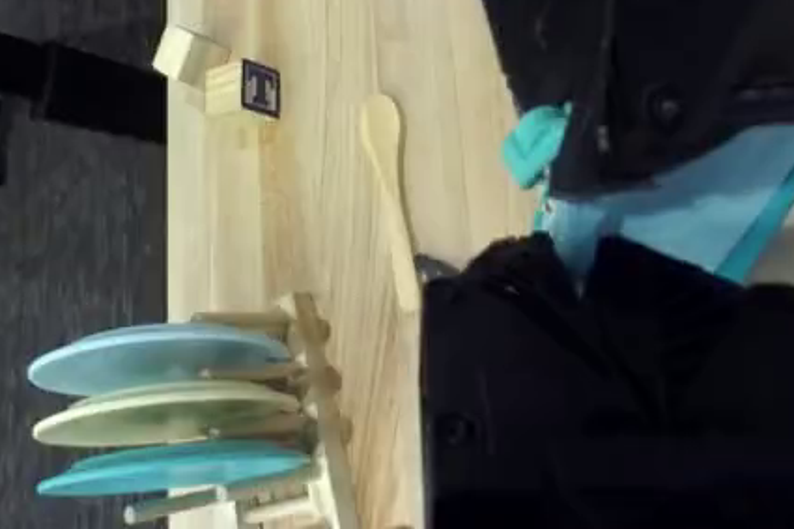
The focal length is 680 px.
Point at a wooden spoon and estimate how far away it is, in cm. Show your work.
Pixel: (380, 111)
Opposite edges: (377, 96), (402, 312)
Span in the image = √((402 − 377)² + (312 − 96)²) = 217 px
Actual span ≈ 11.0 cm
Distance from the camera = focal length × actual span / span in the image = 680 × 11.0 / 217 = 34.5 cm
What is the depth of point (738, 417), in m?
0.125
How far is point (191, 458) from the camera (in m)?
0.262
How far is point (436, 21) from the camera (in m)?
0.340
